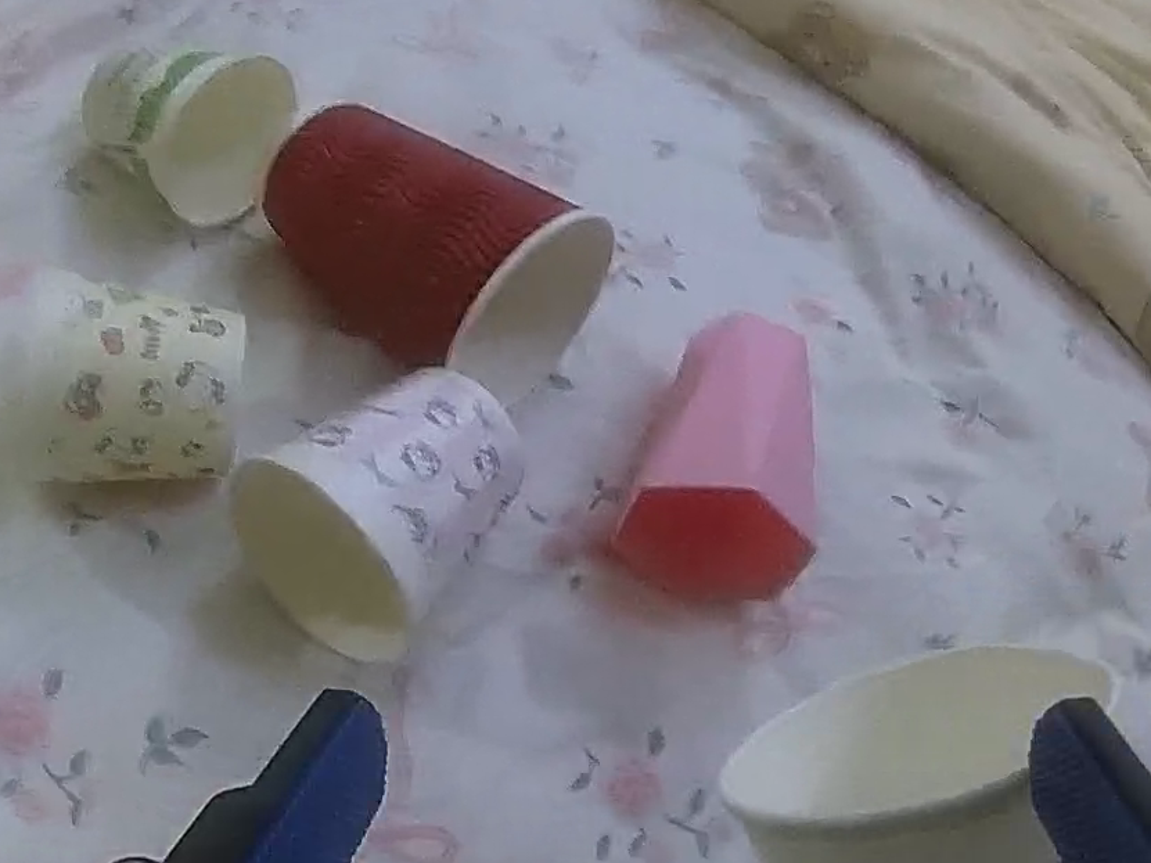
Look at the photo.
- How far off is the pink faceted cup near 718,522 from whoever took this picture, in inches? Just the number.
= 11
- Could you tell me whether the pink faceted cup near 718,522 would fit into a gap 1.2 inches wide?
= Nope
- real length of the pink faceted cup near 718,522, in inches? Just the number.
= 4
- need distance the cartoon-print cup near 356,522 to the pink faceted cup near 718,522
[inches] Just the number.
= 5
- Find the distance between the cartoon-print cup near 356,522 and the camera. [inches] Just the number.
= 8
